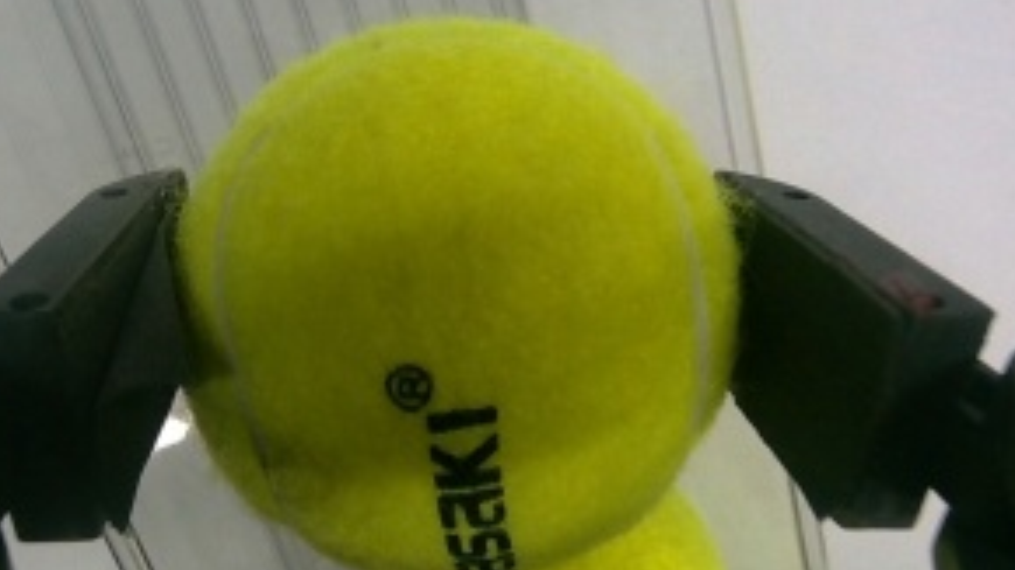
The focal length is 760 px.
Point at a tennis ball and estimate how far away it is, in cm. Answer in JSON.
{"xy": [456, 253], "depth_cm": 7.2}
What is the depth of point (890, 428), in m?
0.074
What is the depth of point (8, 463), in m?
0.074
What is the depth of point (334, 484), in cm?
8.1
